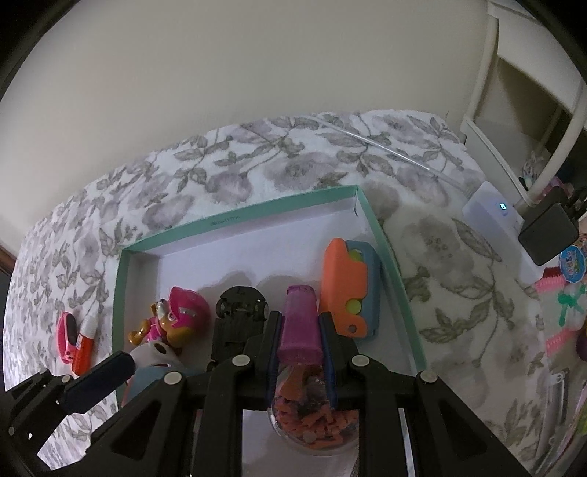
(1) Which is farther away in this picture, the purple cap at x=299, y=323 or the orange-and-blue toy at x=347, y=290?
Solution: orange-and-blue toy
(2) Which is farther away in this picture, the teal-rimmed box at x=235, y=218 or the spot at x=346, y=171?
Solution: spot at x=346, y=171
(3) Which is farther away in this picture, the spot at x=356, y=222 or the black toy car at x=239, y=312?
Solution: spot at x=356, y=222
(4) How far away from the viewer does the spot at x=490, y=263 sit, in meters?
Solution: 0.160
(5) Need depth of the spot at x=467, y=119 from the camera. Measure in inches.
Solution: 10.4
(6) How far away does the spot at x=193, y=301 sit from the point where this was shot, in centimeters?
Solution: 14.1
